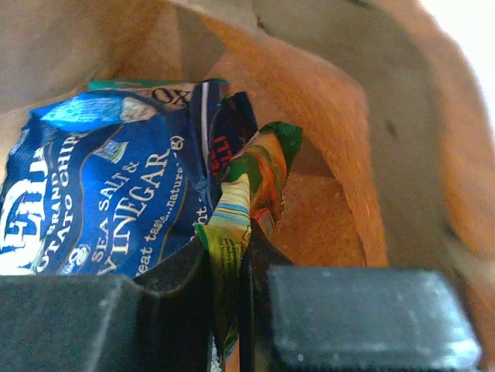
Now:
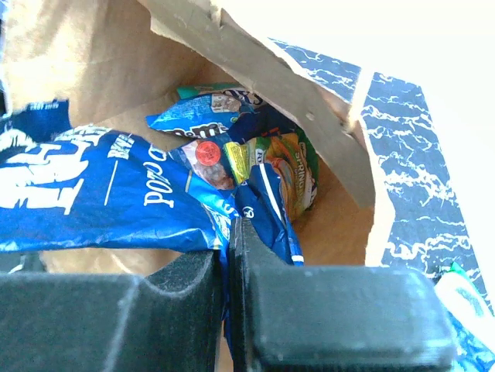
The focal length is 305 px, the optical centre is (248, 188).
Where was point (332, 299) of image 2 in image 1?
on the gripper
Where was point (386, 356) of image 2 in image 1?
on the gripper
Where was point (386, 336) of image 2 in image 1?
on the gripper
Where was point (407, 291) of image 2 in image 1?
on the gripper
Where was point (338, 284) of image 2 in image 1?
on the gripper
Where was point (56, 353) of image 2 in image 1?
on the gripper
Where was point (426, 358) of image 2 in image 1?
on the gripper
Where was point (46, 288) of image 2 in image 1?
on the gripper
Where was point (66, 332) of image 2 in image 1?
on the gripper
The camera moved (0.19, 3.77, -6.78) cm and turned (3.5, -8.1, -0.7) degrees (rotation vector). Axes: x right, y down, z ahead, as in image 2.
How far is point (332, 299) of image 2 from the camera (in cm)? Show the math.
Match in image 1: it moves with the camera, so can't triangulate
Depth ≈ 3.2 cm
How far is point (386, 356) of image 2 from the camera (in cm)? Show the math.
Match in image 1: it moves with the camera, so can't triangulate
Depth ≈ 2.9 cm
